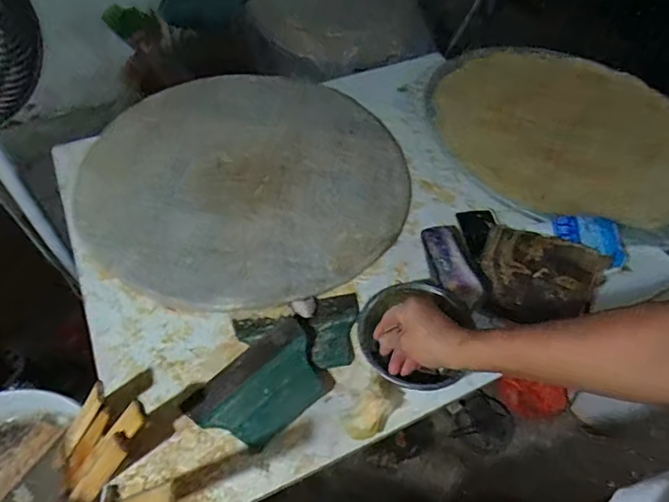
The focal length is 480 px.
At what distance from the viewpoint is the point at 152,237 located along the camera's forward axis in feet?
2.734

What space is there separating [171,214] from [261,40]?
144.6cm

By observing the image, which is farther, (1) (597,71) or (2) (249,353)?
(1) (597,71)

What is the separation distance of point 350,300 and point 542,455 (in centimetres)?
86.4

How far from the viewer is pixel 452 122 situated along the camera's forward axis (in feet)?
3.294

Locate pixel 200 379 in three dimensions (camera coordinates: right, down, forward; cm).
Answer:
(-19.3, 18.4, 68.8)

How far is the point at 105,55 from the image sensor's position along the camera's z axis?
204.4 centimetres

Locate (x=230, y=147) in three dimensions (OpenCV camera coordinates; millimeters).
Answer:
(-219, -217, 1004)

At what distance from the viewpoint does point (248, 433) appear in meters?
0.631

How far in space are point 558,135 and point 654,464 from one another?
2.875ft

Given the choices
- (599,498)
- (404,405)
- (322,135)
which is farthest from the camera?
(599,498)

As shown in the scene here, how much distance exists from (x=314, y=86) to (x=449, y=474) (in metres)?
1.083

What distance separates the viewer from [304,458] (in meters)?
0.626

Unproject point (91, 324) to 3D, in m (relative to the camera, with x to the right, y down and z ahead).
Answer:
(-0.372, 0.112, 0.731)

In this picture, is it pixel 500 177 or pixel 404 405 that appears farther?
pixel 500 177

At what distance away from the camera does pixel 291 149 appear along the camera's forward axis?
1008mm

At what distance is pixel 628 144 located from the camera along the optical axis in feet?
3.361

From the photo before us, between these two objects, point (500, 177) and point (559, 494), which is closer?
point (500, 177)

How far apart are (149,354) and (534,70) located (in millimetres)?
1147

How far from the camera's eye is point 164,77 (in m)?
2.050

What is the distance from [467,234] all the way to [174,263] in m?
0.506

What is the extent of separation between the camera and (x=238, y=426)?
24.91 inches

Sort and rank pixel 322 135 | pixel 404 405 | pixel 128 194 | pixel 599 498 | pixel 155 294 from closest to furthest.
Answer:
1. pixel 404 405
2. pixel 155 294
3. pixel 128 194
4. pixel 322 135
5. pixel 599 498
